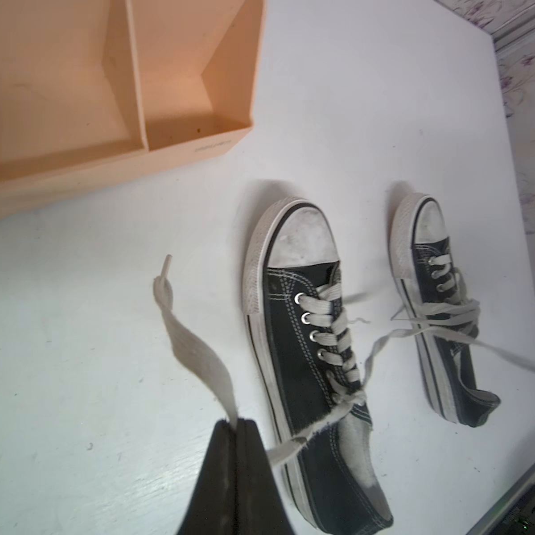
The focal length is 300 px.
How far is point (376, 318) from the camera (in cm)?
32.9
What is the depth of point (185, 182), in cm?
23.7
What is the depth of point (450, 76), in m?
0.47
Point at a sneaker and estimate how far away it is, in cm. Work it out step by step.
Pixel: (296, 320)
Edges: (263, 379), (355, 360)
Span in the image = √((355 - 263)² + (379 - 360)²) = 94 px
Actual span ≈ 7.2 cm
Distance from the camera = focal length × actual span / span in the image = 300 × 7.2 / 94 = 23.0 cm
